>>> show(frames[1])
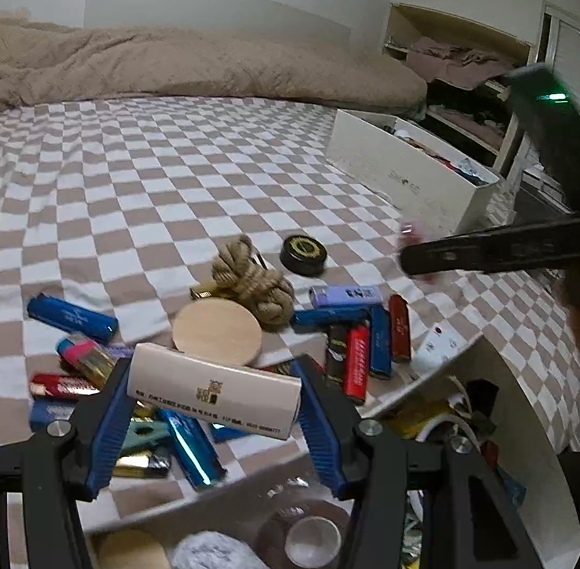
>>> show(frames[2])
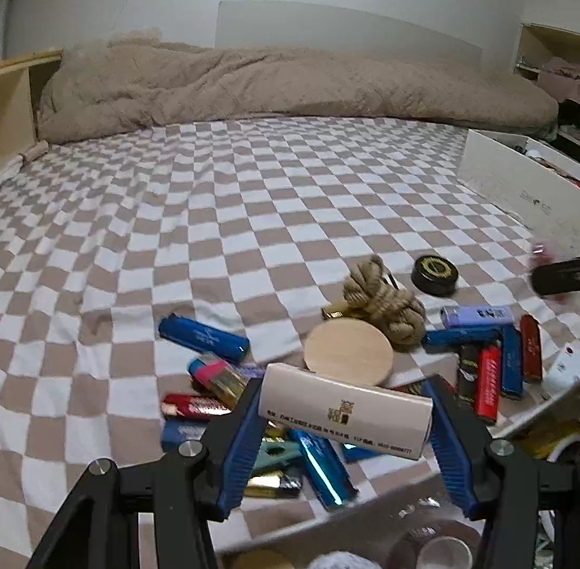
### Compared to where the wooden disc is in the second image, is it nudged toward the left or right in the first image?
left

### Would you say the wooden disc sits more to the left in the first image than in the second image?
yes

